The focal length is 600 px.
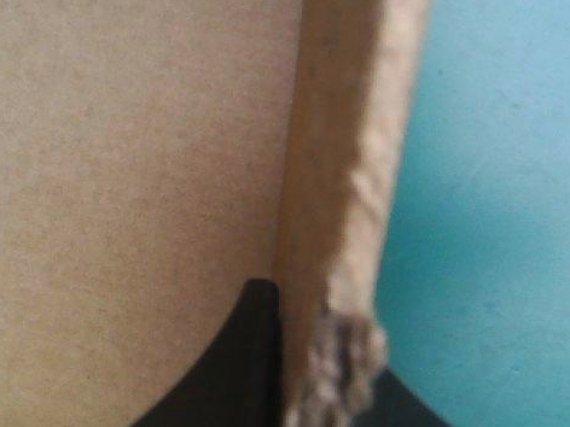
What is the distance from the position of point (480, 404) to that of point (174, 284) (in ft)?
0.28

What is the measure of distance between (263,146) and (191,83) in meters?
0.02

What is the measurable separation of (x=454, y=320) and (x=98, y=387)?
0.10 m

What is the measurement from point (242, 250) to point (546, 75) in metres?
0.08

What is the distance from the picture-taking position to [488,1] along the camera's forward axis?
0.13 metres

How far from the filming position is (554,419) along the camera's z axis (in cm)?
15.6

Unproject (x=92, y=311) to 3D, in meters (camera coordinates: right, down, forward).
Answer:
(-0.052, 0.027, 0.165)

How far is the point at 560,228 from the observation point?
144 mm

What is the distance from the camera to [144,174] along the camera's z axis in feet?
0.51

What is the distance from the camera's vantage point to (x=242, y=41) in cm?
14.3

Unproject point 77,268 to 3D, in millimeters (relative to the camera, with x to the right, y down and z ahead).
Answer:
(-56, 15, 163)

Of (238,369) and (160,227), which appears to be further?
(160,227)

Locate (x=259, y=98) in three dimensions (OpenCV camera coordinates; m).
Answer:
(-0.006, -0.028, 0.145)

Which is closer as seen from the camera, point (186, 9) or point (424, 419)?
point (424, 419)

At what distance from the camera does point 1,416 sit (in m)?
0.18

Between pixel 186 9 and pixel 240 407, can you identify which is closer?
pixel 240 407

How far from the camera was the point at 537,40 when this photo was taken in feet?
0.44

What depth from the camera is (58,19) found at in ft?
0.48

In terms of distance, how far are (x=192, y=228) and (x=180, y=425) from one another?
8.7 cm

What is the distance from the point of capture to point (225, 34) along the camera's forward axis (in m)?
0.14

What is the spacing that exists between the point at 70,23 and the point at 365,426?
0.400 feet
